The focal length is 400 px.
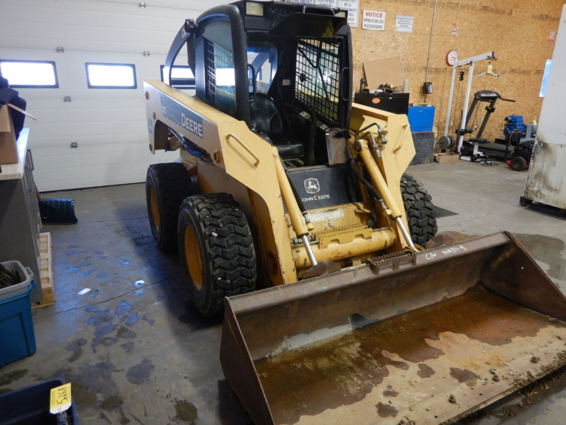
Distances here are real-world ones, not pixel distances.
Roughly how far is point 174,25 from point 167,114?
3763 millimetres

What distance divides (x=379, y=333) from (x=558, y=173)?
4183mm

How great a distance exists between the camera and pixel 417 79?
29.4ft

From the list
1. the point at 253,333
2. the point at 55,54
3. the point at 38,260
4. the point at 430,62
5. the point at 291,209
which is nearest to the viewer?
the point at 253,333

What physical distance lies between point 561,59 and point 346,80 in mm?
3586

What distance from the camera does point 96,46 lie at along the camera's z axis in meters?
6.03

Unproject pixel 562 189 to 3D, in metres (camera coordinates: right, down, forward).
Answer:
(3.56, -0.30, 5.13)

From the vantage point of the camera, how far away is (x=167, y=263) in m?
3.77

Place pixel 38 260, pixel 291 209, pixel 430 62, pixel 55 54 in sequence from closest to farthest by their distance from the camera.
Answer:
pixel 291 209
pixel 38 260
pixel 55 54
pixel 430 62

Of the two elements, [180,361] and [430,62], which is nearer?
[180,361]

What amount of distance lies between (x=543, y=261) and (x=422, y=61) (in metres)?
6.39

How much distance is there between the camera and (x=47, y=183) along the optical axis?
6188 millimetres

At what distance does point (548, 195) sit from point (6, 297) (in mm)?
5909

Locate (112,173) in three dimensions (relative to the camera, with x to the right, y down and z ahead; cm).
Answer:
(-279, -64, 660)

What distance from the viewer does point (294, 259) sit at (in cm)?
257

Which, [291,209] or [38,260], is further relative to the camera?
[38,260]

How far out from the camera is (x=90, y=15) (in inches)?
231

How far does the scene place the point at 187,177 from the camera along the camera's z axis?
157 inches

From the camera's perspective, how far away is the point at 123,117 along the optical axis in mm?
6492

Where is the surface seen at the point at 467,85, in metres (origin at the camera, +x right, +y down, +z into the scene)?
(3.91, -2.69, 8.49)

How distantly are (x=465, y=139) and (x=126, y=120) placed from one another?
795cm

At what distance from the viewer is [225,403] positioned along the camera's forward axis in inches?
83.4
